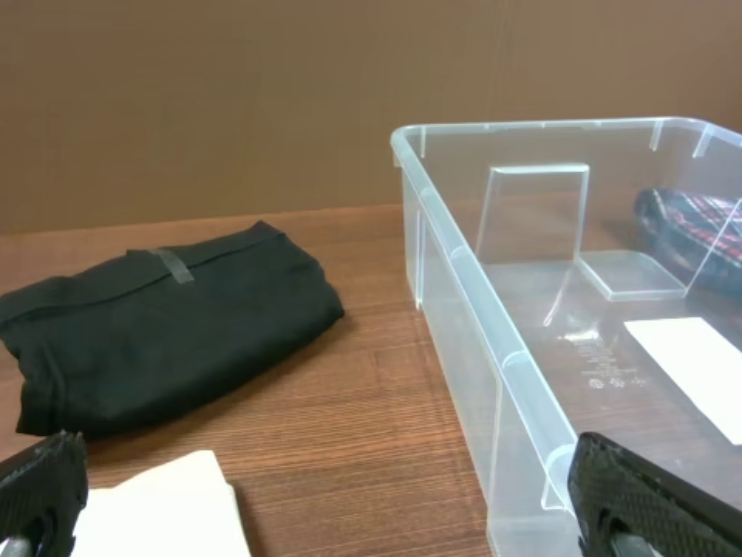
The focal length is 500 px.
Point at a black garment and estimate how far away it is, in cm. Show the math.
Location: (133, 341)
Edge pixels: (21, 367), (333, 289)
Apparent size = √((333 − 21)² + (367 − 289)²) = 322 px
Physical size ≈ 22.1 cm
Distance = focal length × physical size ÷ apparent size = 500 × 22.1 ÷ 322 = 34.3 cm
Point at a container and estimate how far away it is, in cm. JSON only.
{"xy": [555, 254], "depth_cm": 49.5}
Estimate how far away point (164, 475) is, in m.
0.266
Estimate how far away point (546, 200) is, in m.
0.479
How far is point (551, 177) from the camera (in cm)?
46.9
